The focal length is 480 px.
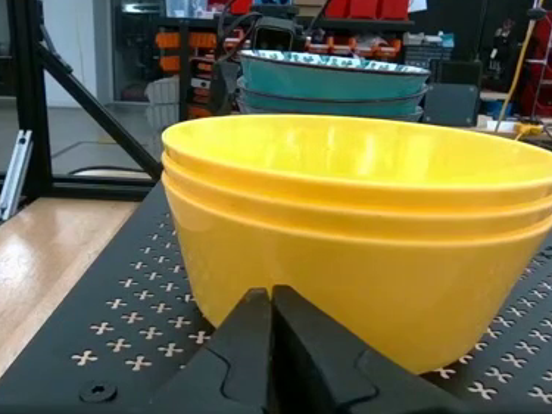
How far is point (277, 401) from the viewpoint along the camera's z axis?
0.301 feet

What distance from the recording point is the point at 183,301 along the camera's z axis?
169 mm

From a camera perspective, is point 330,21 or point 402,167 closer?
point 402,167

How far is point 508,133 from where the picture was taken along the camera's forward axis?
7.533 feet

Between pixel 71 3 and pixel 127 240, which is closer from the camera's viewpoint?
pixel 127 240

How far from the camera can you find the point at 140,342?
14.5 centimetres

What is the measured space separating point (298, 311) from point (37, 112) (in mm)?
708

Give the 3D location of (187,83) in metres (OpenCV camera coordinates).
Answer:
(-0.482, -0.666, 2.537)

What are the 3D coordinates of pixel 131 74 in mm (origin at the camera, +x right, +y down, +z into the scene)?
(-1595, -1459, 5098)

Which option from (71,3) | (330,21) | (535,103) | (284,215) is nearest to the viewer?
(284,215)

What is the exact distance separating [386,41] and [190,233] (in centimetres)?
232.3

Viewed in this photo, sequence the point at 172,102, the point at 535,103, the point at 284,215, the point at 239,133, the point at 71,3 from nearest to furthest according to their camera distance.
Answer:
1. the point at 284,215
2. the point at 239,133
3. the point at 172,102
4. the point at 535,103
5. the point at 71,3

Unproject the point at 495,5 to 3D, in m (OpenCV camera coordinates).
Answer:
(1.708, -1.586, 3.984)

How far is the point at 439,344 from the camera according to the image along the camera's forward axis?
0.433ft

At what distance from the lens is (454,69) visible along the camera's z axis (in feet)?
7.766

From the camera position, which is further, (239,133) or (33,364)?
(239,133)

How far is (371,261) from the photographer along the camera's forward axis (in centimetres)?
11.1

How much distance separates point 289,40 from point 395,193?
1.594ft

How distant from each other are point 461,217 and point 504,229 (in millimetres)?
15

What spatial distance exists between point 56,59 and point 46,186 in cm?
19.6

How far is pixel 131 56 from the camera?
504.2 centimetres

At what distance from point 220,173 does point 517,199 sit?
69mm

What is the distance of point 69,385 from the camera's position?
0.125 m
